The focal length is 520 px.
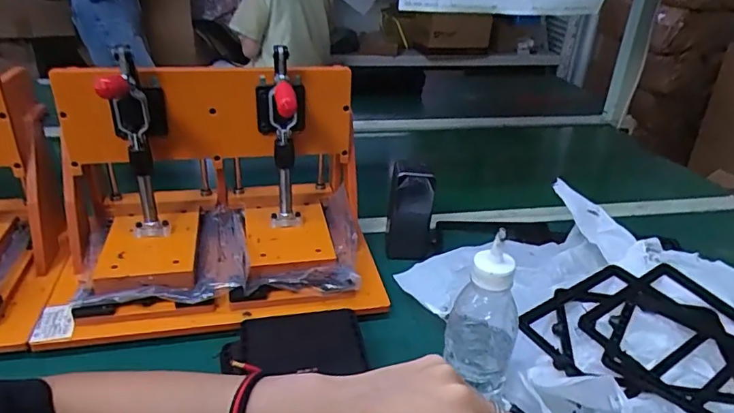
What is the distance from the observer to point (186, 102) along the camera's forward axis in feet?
1.999

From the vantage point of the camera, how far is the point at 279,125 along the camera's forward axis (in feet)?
2.010

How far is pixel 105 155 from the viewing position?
610 millimetres

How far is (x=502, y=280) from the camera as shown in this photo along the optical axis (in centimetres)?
39.7

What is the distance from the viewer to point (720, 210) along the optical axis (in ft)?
2.999

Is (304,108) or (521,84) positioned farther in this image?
(521,84)

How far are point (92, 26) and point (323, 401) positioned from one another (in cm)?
222.6

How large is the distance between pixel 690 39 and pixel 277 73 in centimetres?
223.4

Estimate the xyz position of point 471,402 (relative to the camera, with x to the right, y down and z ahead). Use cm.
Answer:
(6.1, 11.5, 30.6)

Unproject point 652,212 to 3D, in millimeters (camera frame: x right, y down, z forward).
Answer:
(480, 11, 876)

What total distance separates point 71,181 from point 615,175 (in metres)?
1.284

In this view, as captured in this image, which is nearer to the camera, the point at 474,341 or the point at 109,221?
the point at 474,341

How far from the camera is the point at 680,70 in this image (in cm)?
224.0

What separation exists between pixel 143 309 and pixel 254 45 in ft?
6.008

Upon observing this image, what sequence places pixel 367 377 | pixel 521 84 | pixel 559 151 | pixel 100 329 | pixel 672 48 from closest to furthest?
pixel 367 377
pixel 100 329
pixel 559 151
pixel 521 84
pixel 672 48

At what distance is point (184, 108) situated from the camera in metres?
0.614

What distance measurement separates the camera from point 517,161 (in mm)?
1396

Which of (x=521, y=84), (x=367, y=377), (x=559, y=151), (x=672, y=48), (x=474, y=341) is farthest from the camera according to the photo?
(x=672, y=48)

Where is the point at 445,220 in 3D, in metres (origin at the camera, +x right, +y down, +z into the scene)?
(0.127, 0.023, 0.842)

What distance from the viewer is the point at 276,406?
0.328 meters

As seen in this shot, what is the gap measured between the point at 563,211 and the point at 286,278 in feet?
1.649

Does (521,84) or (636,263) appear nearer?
(636,263)

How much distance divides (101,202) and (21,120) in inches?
5.78
